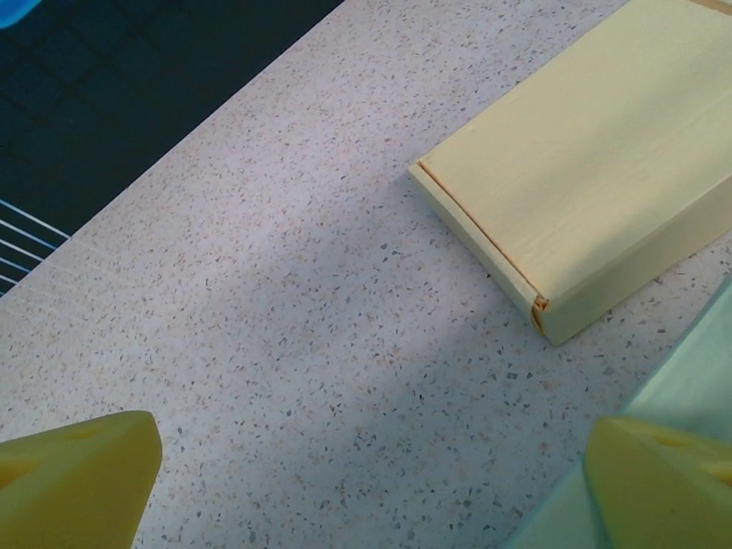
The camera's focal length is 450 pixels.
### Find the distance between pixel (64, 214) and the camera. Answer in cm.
42.2 cm

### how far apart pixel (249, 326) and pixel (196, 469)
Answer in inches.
3.5 in

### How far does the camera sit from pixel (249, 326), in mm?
287 mm

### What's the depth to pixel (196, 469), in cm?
25.7 cm

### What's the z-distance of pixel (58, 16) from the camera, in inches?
12.8 in

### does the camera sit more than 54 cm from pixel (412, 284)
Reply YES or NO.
NO

